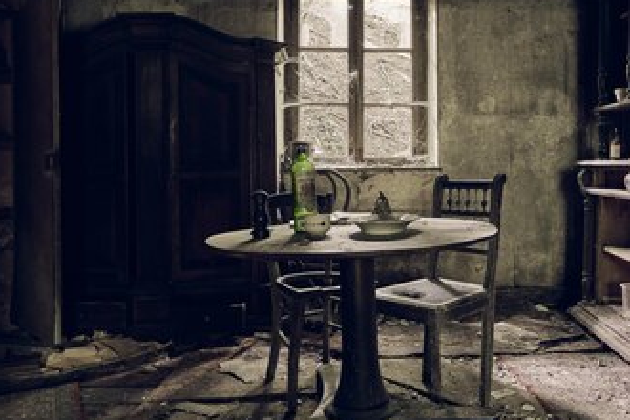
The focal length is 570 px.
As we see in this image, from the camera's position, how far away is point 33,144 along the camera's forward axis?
3960mm

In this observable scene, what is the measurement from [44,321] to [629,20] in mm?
4298

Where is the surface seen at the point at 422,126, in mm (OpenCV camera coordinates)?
(895, -691, 4619)

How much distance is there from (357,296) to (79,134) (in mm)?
2637

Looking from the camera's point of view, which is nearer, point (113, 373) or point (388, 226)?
point (388, 226)

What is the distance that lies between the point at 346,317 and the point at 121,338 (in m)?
2.20

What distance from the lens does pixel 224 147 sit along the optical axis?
13.0 feet

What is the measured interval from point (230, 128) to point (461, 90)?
6.07 feet

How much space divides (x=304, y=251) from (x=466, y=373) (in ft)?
5.62

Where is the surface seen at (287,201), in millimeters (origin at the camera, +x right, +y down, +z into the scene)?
(-137, -50, 2946)

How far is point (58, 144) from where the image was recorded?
13.1ft

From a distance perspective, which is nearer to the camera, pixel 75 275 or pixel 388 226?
pixel 388 226

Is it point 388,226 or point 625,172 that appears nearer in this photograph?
point 388,226

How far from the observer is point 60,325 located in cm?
396

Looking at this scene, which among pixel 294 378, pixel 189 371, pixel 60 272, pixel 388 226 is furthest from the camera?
pixel 60 272

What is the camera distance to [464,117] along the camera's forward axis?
14.5 feet

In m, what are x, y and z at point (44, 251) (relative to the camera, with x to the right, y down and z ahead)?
(-1.81, 0.27, 3.96)

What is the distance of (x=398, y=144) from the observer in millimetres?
4650

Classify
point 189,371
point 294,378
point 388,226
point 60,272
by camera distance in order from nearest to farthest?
point 388,226, point 294,378, point 189,371, point 60,272

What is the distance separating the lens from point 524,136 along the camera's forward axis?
14.5ft

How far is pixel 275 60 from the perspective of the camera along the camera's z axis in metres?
4.08

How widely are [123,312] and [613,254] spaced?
131 inches

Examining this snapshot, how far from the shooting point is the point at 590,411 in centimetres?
259
